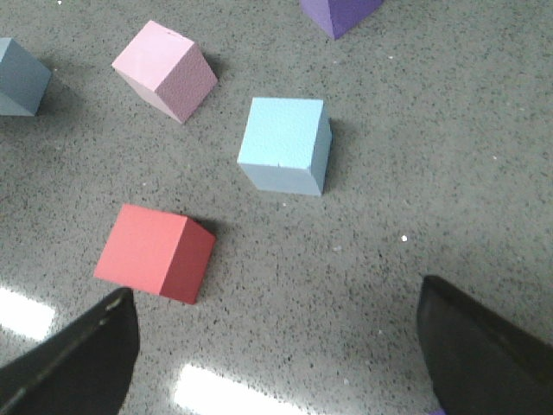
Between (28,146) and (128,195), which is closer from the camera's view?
(128,195)

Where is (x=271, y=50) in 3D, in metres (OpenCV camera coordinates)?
(-0.002, -0.152, 0.442)

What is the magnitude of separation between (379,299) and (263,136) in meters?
0.155

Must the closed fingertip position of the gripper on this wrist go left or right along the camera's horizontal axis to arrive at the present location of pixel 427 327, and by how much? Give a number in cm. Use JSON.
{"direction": "right", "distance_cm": 3.7}

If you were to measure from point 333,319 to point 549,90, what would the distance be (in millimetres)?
260

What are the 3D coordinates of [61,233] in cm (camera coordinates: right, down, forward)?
(-21.0, 3.6, 42.4)

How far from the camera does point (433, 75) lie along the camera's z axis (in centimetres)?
38.6

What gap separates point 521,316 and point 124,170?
1.204ft

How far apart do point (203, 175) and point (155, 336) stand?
0.150 meters

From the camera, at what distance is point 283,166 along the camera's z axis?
0.320m

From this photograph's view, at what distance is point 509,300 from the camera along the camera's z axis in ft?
1.006

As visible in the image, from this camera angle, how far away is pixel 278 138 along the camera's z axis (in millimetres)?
329

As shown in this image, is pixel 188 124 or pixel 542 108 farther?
pixel 188 124

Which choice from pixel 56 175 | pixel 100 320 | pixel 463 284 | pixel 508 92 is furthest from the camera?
pixel 56 175

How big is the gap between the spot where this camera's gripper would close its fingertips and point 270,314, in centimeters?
23.7

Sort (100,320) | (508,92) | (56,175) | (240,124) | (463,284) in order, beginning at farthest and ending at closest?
(56,175)
(240,124)
(508,92)
(463,284)
(100,320)

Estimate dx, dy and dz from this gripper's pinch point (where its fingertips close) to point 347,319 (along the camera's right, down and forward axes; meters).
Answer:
(0.054, 0.062, 0.212)

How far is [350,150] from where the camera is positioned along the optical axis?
0.380 metres

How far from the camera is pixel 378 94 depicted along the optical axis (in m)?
0.393

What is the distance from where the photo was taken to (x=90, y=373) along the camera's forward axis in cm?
8.9

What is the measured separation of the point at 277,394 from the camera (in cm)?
32.2

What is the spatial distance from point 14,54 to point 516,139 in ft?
1.632

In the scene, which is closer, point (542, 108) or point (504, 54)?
point (542, 108)

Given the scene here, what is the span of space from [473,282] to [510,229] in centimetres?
4.9

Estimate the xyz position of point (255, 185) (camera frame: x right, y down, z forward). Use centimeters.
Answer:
(-1.7, -1.1, 37.5)

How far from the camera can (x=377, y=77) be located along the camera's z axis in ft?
1.311

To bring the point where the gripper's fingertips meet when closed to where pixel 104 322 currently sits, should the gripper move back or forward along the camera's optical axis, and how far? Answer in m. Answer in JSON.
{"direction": "back", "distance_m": 0.020}
